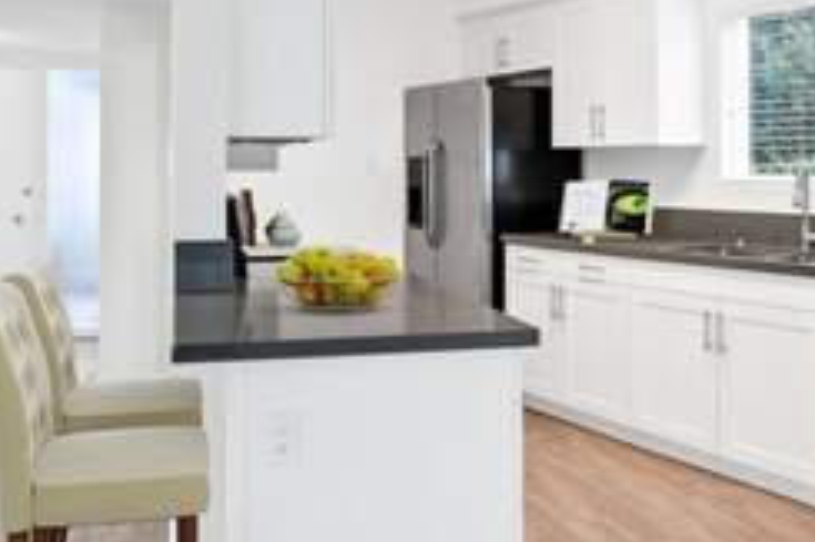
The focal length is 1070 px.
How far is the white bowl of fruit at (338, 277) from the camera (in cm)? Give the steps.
Edges: (276, 275), (398, 281)
Actual span ≈ 32.5 cm
Apparent span = √((398 - 276)² + (281 - 275)²) = 122 px
Depth = focal length · actual span / apparent span = 1070 · 32.5 / 122 = 285.0 cm
